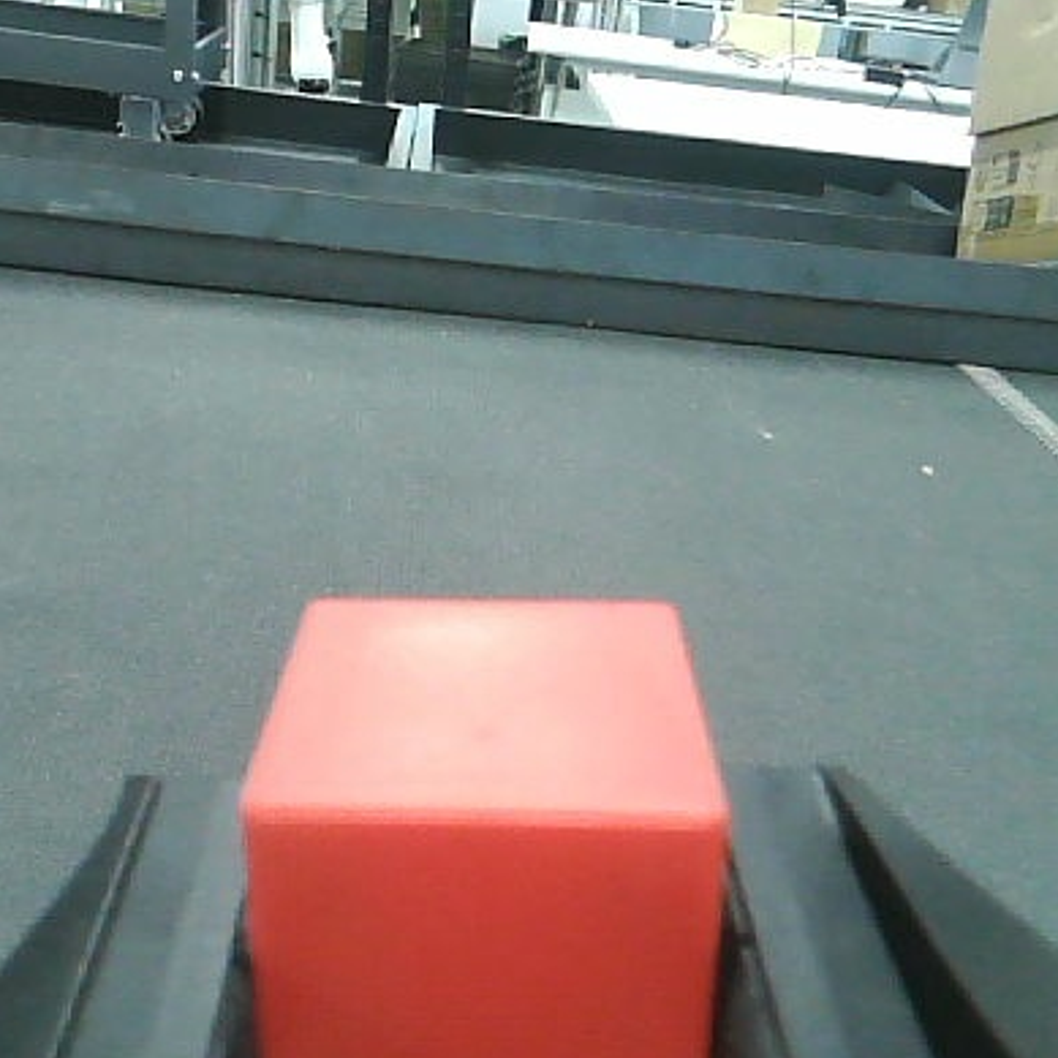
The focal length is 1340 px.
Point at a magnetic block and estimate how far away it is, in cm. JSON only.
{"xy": [485, 814], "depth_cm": 8.6}
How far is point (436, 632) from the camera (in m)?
0.11
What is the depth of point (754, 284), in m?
0.96
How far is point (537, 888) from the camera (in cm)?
8.8
